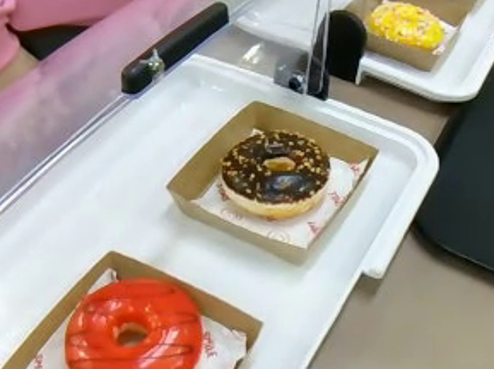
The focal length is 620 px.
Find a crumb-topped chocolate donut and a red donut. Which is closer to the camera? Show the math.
Crumb-topped chocolate donut: at (277, 168), depth ~ 52.9 cm
Red donut: at (132, 330), depth ~ 41.0 cm
Compare the depths: 41.0 < 52.9
Closer to the camera: red donut
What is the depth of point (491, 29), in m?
0.748
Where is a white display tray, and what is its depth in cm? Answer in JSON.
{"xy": [101, 200], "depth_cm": 52.5}
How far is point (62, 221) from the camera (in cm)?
50.7
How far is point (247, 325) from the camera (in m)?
0.433
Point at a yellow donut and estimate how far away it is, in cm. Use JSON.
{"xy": [405, 23], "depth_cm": 69.8}
